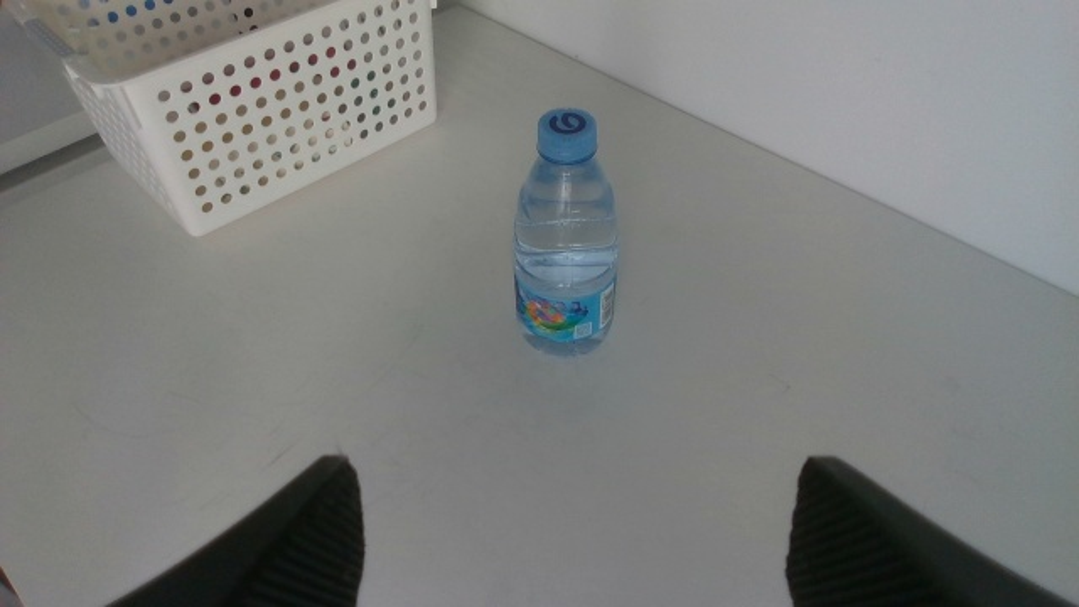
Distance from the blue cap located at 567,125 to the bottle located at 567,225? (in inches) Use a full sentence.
A string stretched from the bottle located at 567,225 to the blue cap located at 567,125 would measure 2.1 inches.
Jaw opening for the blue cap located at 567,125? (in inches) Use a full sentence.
The breadth of the blue cap located at 567,125 is about 1.2 inches.
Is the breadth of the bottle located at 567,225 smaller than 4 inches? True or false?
True.
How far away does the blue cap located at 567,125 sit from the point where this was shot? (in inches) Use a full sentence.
Along the camera's viewing axis, the blue cap located at 567,125 is 16.3 inches out.
